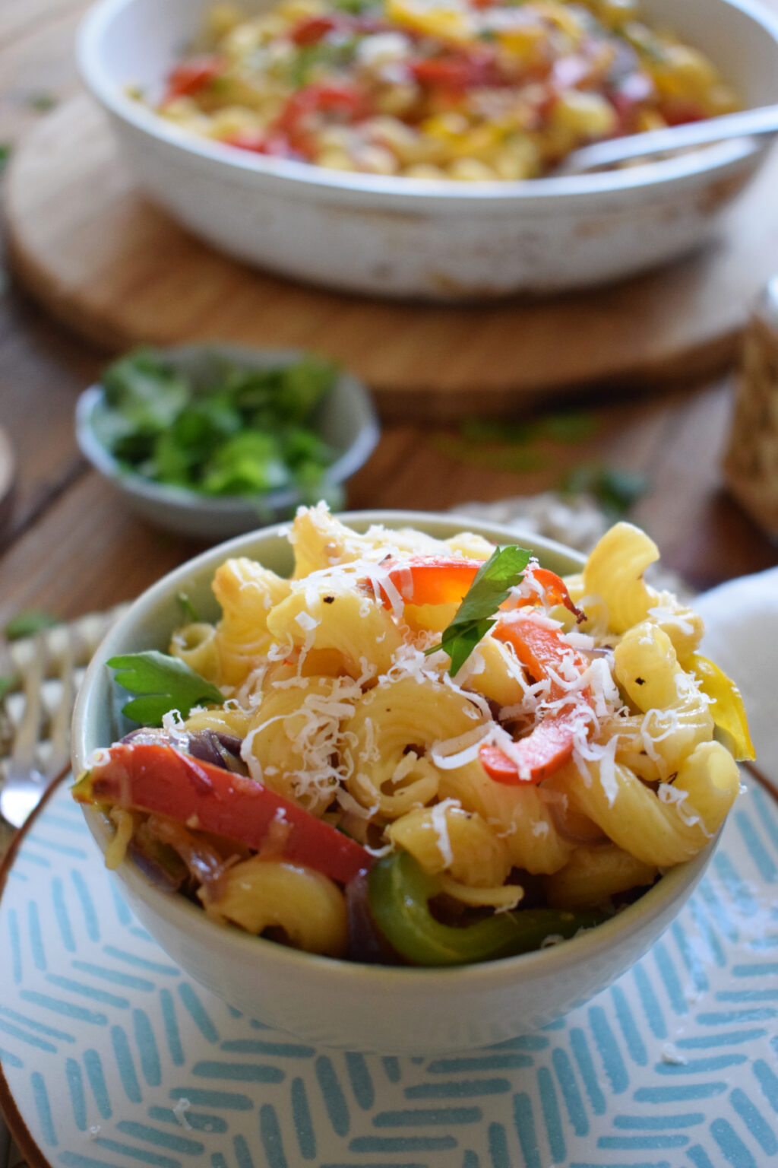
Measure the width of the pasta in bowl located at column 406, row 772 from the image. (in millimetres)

121mm.

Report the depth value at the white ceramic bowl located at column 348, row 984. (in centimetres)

28.4cm.

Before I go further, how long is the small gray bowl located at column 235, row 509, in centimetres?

9.1cm.

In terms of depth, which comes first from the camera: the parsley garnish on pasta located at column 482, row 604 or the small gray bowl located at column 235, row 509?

The parsley garnish on pasta.

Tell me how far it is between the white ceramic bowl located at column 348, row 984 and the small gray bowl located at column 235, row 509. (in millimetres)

250mm.

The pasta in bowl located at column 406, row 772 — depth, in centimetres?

30.4cm.

